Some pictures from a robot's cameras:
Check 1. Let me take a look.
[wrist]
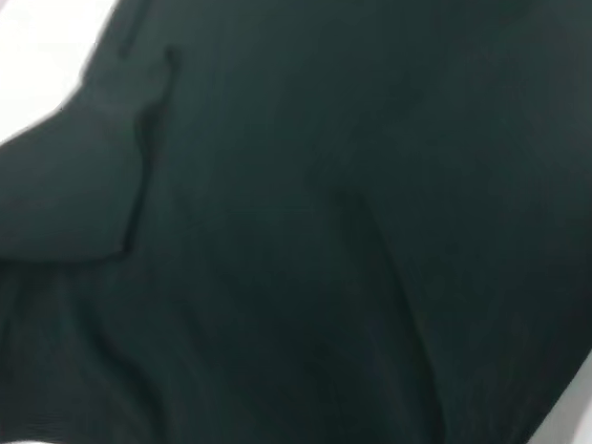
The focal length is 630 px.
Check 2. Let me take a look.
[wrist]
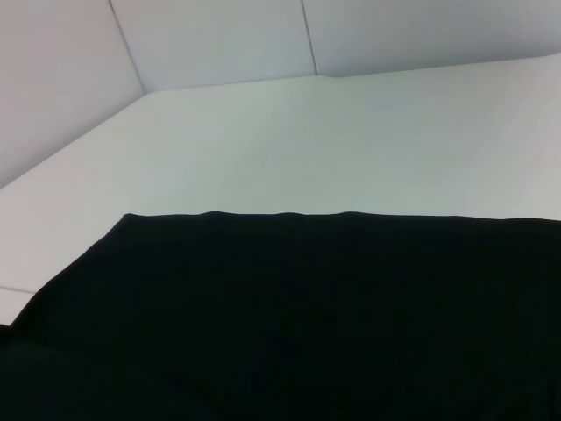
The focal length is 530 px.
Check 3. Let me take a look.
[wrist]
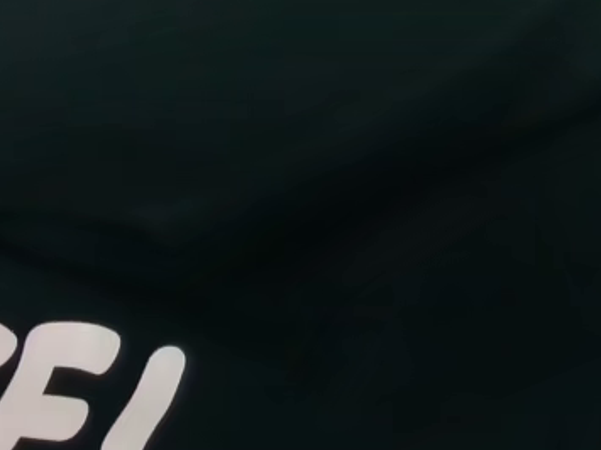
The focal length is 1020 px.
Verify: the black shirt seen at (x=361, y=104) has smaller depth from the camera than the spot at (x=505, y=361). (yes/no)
no
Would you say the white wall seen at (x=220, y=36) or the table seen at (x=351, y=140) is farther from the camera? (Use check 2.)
the white wall
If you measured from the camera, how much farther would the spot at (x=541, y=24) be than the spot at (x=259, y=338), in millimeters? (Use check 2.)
about 311 mm
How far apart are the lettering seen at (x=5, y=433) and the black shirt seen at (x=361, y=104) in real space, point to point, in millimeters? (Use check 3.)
about 140 mm
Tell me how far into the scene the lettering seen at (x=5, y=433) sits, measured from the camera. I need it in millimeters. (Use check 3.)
about 293 mm
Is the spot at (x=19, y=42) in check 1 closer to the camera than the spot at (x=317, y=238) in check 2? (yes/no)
no
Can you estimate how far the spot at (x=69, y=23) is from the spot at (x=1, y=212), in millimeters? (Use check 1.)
about 207 mm
